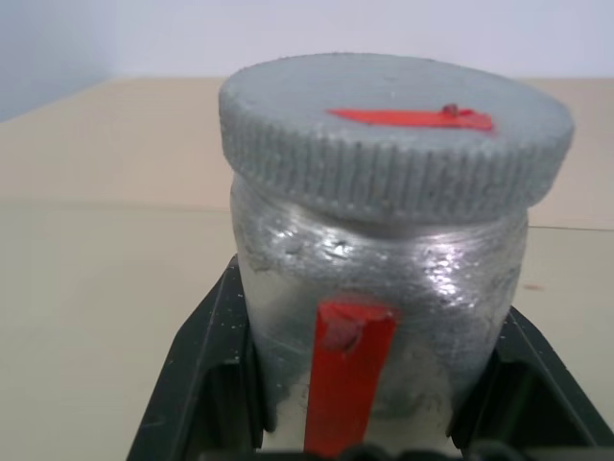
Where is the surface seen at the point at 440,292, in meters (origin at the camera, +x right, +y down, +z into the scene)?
(0.019, 0.009, 0.054)

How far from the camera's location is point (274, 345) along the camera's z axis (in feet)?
0.197

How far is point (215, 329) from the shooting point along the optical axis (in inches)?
2.49

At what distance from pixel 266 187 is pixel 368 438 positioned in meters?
0.044

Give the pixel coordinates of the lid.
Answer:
[395, 119]

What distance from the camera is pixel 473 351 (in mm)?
58

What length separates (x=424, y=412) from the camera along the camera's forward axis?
2.42 inches

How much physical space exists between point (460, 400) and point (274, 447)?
36mm

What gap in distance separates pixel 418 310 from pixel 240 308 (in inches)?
1.21

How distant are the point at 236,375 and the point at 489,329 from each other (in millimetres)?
40

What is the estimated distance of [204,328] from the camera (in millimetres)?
63

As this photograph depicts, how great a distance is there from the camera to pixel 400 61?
7.1 cm

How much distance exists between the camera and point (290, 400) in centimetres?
6.4

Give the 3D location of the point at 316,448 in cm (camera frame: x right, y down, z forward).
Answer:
(0.2, 3.7, 6.4)

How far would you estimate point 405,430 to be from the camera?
0.062m
